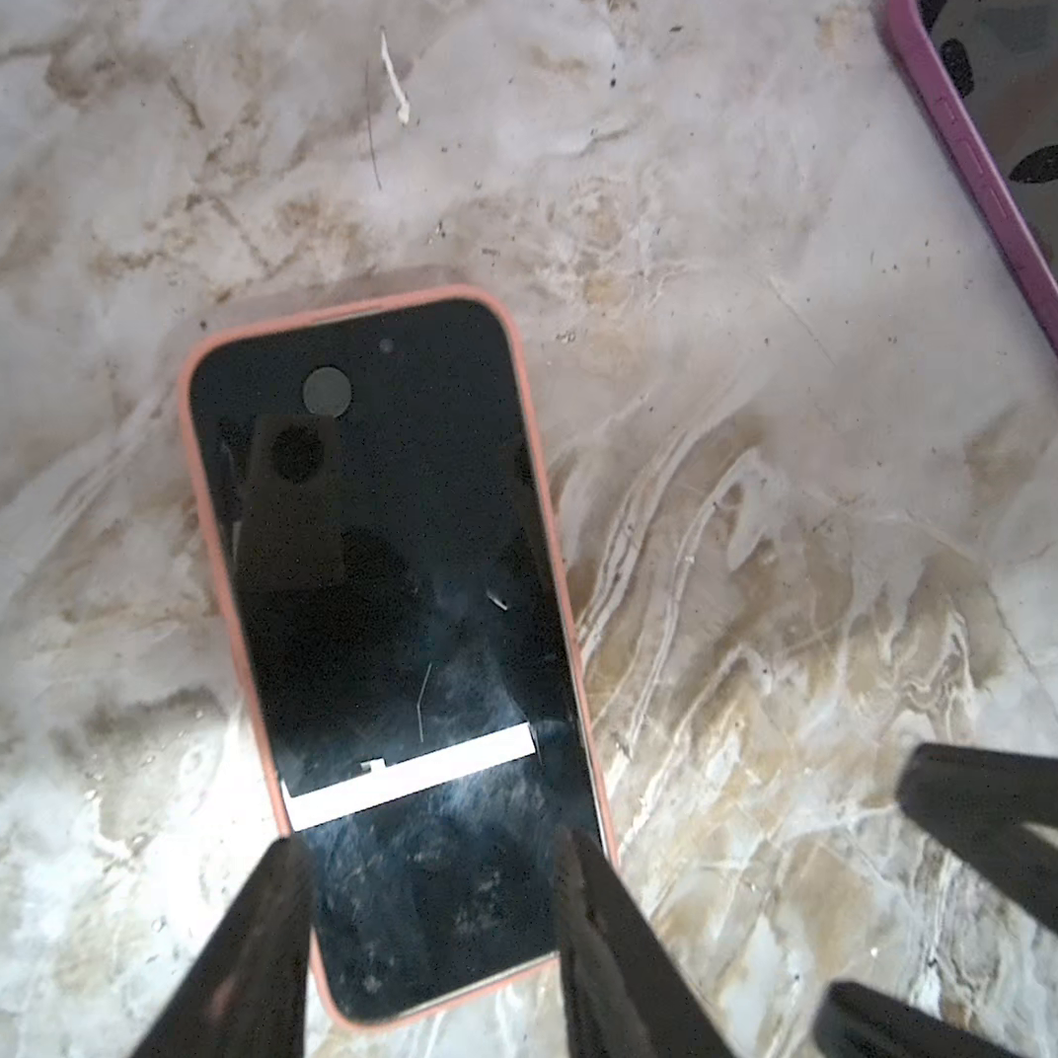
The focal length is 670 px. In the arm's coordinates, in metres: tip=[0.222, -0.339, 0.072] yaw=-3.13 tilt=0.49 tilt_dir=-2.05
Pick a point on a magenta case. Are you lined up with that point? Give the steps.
Magenta case: at (945, 120)
Spot straight below the gripper: (368, 734)
Offset right in the image ≈ 0.158 m
Offset up in the image ≈ 0.143 m
Image right, in the arm's axes = (cos(yaw), sin(yaw)) = (cos(-3.13), sin(-3.13)) = (-1.000, -0.012)
Image up, in the arm's axes = (-sin(yaw), cos(yaw)) = (0.012, -1.000)
Move = offset right × image right + offset up × image up = 0.158 × (-1.000, -0.012) + 0.143 × (0.012, -1.000) = (-0.156, -0.145) m
New position = tip + move = (0.222, -0.339) + (-0.156, -0.145) = (0.066, -0.484) m
Length of the move = √((-0.156)² + (-0.145)²) = 0.213 m
Lined up (within 0.02 m)? 0.213 ≥ 0.02, so no
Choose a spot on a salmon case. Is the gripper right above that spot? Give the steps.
Salmon case: at (353, 301)
Spot straight below the gripper: (368, 734)
Offset right in the image ≈ -0.002 m
Offset up in the image ≈ 0.090 m
Image right, in the arm's axes = (cos(yaw), sin(yaw)) = (cos(-3.13), sin(-3.13)) = (-1.000, -0.012)
Image up, in the arm's axes = (-sin(yaw), cos(yaw)) = (0.012, -1.000)
Move = offset right × image right + offset up × image up = -0.002 × (-1.000, -0.012) + 0.090 × (0.012, -1.000) = (0.003, -0.090) m
New position = tip + move = (0.222, -0.339) + (0.003, -0.090) = (0.225, -0.429) m
Length of the move = √(0.003² + (-0.090)²) = 0.090 m
Lined up (within 0.02 m)? 0.090 ≥ 0.02, so no
